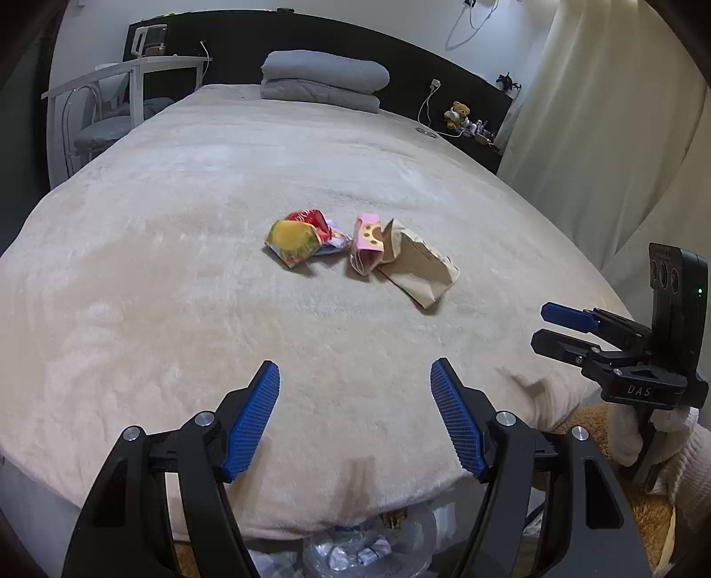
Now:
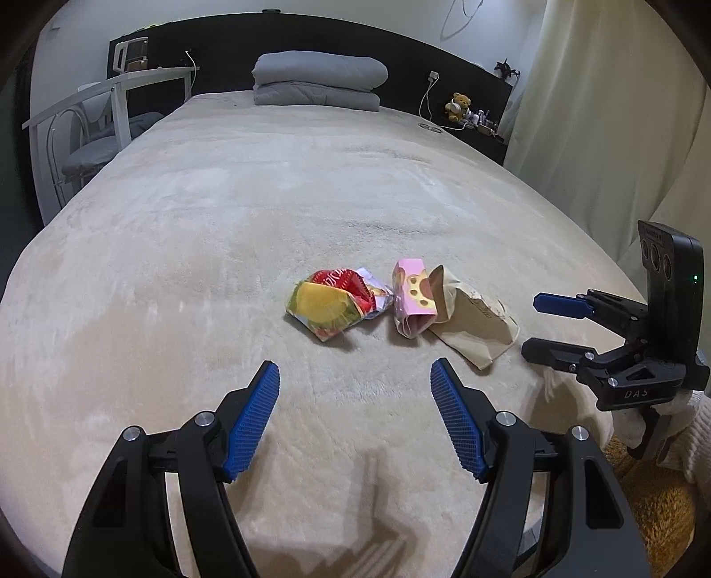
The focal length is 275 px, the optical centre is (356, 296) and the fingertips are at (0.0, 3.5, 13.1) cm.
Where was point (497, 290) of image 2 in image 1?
[451, 254]
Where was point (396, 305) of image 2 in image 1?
[352, 246]
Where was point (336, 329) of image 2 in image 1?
[300, 255]
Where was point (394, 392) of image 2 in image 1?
[343, 311]
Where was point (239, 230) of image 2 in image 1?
[236, 188]
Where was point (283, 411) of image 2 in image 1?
[249, 312]
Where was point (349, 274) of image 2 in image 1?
[314, 212]
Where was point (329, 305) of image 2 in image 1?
[297, 236]
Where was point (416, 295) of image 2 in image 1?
[368, 237]
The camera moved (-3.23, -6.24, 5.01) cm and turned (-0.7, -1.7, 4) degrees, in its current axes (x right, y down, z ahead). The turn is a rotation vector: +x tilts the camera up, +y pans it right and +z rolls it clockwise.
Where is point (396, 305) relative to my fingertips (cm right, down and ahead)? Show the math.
Same point in image 1: (352, 246)
Lens distortion: small
Corrected for the turn = (352, 246) rotated by (0.7, 1.7, -4) degrees = (357, 243)
Disparity in y = 243 - 305 = -62 px
Pixels from centre = 243 - 296 = -53 px
Depth = (focal length * move down - pixels from centre * move ahead) / disparity = (275 * (-6.24) - (-53) * 5.01) / (-62) = (-1716 - (-265.53)) / (-62) = -1450.47 / (-62) = 23.4 cm
Right of the camera = (x - centre x) * depth / focal length = (396 - 356) * 23.4 / 275 = 3.4 cm
Down from the camera = (y - centre y) * depth / focal length = (305 - 296) * 23.4 / 275 = 0.8 cm
Offset = (right, down, depth) - fingertips = (3.4, 0.8, 23.4) - (0.0, 3.5, 13.1) = (3.4, -2.7, 10.3) cm
Between the fingers? no
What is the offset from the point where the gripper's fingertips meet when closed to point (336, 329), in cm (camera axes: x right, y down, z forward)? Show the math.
Same point in image 1: (300, 255)
Lens distortion: small
Corrected for the turn = (300, 255) rotated by (0.7, 1.7, -4) degrees = (306, 256)
Disparity in y = 256 - 329 = -73 px
Pixels from centre = 256 - 296 = -40 px
Depth = (focal length * move down - pixels from centre * move ahead) / disparity = (275 * (-6.24) - (-40) * 5.01) / (-73) = (-1716 - (-200.4)) / (-73) = -1515.6 / (-73) = 20.8 cm
Right of the camera = (x - centre x) * depth / focal length = (336 - 356) * 20.8 / 275 = -1.5 cm
Down from the camera = (y - centre y) * depth / focal length = (329 - 296) * 20.8 / 275 = 2.5 cm
Offset = (right, down, depth) - fingertips = (-1.5, 2.5, 20.8) - (0.0, 3.5, 13.1) = (-1.5, -1.0, 7.7) cm
Between the fingers? no
